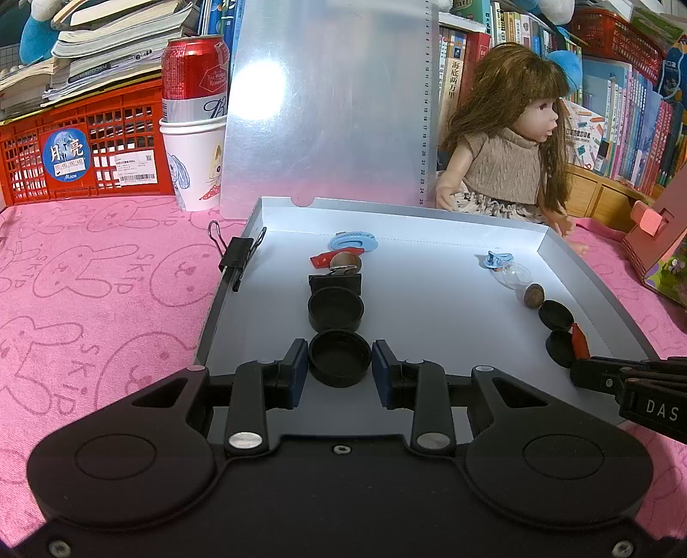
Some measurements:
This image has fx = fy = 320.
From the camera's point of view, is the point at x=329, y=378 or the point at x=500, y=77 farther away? point at x=500, y=77
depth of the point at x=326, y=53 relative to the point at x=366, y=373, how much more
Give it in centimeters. 11.4
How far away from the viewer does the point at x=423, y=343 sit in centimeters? 19.3
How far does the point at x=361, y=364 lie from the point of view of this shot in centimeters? 16.3
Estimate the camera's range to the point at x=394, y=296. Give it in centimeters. 22.4
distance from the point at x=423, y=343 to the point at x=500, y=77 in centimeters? 26.8
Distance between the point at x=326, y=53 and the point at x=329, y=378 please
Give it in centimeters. 30.9
